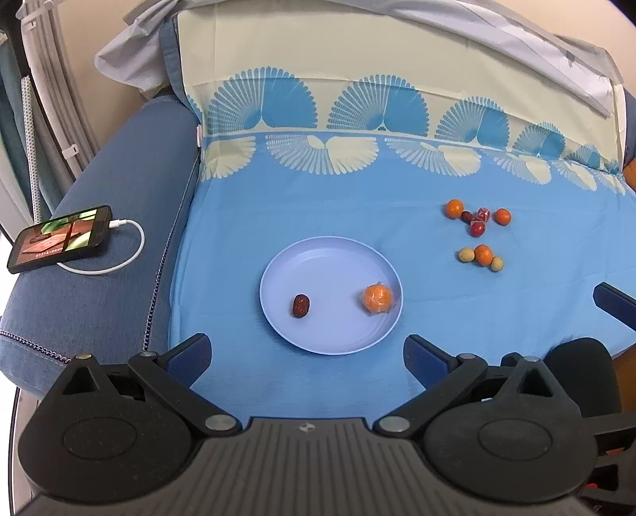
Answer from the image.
Question: Would a 110 mm slot accommodate the pale blue plate @ column 329, row 258 widthwise?
Answer: no

Question: Depth-wise, the phone @ column 59, row 237 or the patterned backrest @ column 357, row 111: which comes first? Answer in a sentence.
Answer: The nearer to the camera, of the phone @ column 59, row 237 and the patterned backrest @ column 357, row 111, is the phone.

